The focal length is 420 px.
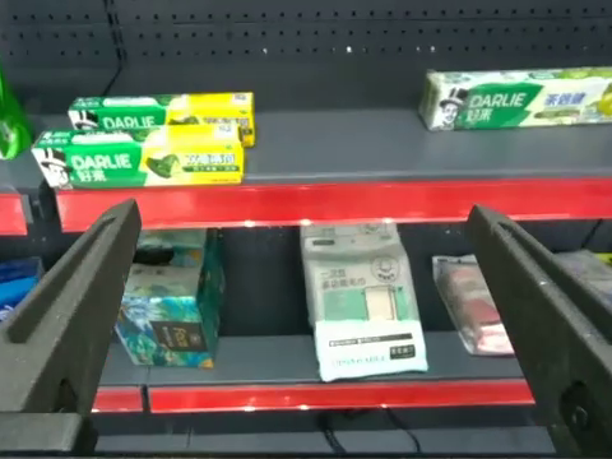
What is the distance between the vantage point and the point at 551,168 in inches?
14.34

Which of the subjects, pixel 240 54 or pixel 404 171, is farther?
pixel 240 54

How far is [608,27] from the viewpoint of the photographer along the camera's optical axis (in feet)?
1.914

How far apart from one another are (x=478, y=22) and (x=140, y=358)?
0.696 meters

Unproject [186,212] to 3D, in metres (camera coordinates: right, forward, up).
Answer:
(-0.103, 0.350, 0.014)

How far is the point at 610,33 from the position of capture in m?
0.588

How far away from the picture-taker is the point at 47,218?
0.351 m

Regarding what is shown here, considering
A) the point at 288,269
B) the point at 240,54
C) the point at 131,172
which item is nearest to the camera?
the point at 131,172

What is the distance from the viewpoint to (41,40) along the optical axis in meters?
0.528

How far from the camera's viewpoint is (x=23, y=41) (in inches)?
20.74

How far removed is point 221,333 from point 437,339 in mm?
364

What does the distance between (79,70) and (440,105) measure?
468mm

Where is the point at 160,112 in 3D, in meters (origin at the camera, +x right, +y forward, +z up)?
(-0.132, 0.366, 0.105)

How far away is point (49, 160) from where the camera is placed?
322 millimetres

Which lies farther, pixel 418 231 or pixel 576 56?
pixel 418 231

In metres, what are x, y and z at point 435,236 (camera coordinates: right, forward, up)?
(0.243, 0.805, -0.015)

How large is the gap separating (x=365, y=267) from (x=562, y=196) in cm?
35.0

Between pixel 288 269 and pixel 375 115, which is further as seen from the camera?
pixel 288 269

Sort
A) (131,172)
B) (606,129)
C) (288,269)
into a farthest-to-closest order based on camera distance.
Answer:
(288,269) → (606,129) → (131,172)

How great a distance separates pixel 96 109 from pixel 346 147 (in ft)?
0.761

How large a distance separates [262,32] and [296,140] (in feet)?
0.794

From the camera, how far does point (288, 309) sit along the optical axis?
746 mm

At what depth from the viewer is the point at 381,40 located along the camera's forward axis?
0.575 meters
